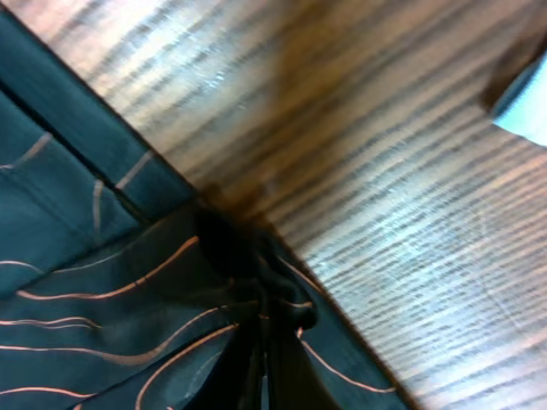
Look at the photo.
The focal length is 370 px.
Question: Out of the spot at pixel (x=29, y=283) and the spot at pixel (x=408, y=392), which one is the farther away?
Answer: the spot at pixel (x=408, y=392)

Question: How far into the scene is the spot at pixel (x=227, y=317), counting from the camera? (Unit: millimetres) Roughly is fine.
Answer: 105 mm

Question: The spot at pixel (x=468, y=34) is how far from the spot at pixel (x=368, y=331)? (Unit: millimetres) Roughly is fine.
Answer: 81 mm

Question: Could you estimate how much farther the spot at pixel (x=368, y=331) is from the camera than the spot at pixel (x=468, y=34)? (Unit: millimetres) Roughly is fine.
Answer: 38 mm

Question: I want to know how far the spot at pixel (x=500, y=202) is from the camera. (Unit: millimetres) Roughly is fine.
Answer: 90 mm

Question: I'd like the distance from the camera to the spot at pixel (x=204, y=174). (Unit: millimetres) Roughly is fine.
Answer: 88 mm

